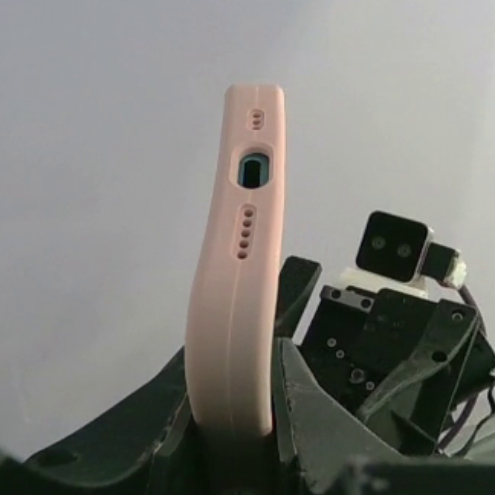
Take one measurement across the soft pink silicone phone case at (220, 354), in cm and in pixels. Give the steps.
True span: about 1.2 cm
Opposite edges: (185, 353), (270, 356)
Span in pixels = sqrt((270 - 185)^2 + (356 - 353)^2) = 85 px
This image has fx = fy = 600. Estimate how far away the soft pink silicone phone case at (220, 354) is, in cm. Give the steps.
Distance = focal length * true span / span in pixels = 600 * 1.2 / 85 = 8.5 cm
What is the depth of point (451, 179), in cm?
81.1
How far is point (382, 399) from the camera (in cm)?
29.3
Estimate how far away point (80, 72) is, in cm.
66.8
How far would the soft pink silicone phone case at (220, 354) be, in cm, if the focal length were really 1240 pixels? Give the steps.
Distance = focal length * true span / span in pixels = 1240 * 1.2 / 85 = 17.5 cm
